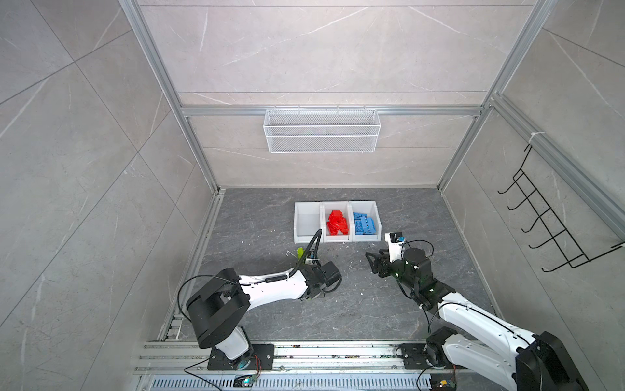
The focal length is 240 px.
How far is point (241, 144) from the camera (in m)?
1.073
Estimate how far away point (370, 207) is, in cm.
108.7
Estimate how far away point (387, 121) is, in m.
0.987
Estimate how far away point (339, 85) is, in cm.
87.5
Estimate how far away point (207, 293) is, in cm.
46.7
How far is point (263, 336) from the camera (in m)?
0.793
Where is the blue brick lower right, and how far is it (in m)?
(365, 225), 1.013 m
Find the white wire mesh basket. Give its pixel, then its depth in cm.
(354, 133), 90.3 cm
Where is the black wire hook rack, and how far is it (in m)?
(520, 178), 0.791 m
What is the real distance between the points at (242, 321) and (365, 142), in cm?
82.7
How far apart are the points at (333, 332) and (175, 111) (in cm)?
100.1
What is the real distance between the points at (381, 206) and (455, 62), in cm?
62.2
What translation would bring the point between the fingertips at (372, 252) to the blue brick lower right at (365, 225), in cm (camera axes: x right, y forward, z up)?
0.6, 17.1, 8.2
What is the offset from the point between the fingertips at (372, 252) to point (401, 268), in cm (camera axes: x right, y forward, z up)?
5.7, -12.9, -2.7
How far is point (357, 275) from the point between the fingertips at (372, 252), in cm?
14.5
